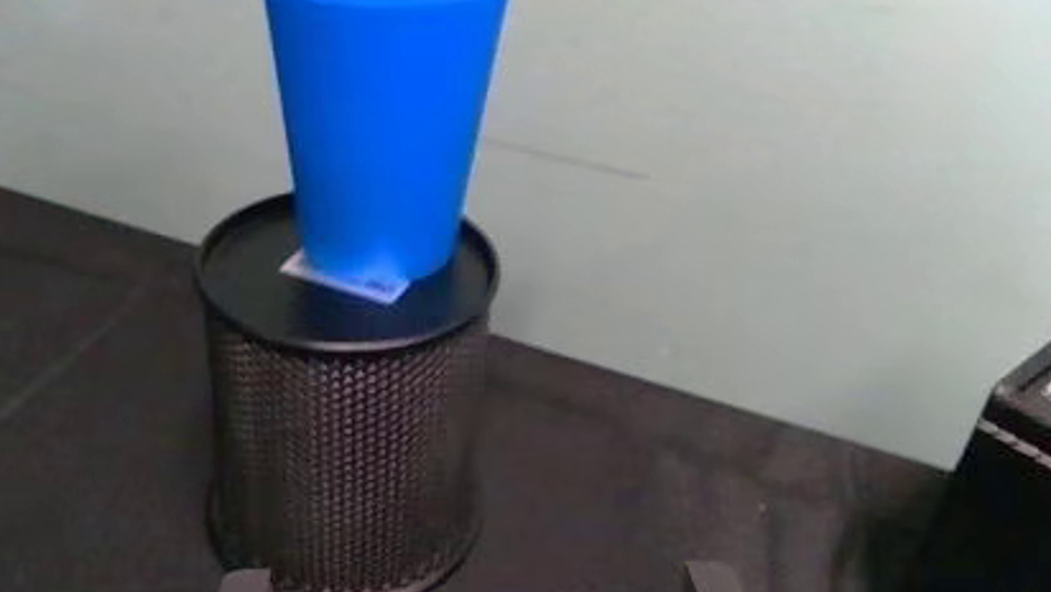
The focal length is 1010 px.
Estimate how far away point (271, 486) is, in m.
0.276
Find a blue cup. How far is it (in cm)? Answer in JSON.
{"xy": [386, 19], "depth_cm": 22.1}
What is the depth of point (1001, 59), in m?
0.513
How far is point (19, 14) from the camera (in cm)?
82.2
